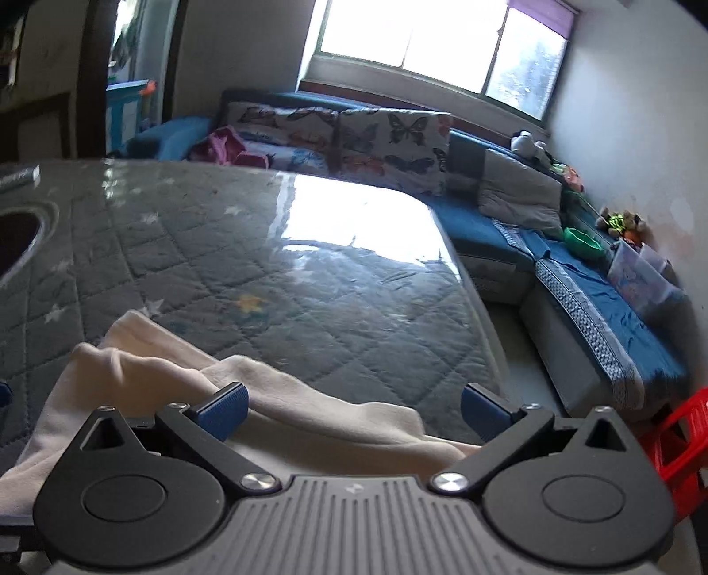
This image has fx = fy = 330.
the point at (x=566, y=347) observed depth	1.14 m
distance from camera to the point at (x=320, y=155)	1.52 m
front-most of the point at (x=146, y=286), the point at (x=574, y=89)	The point at (x=146, y=286)
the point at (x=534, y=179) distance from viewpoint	1.69 m
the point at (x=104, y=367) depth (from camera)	0.12 m
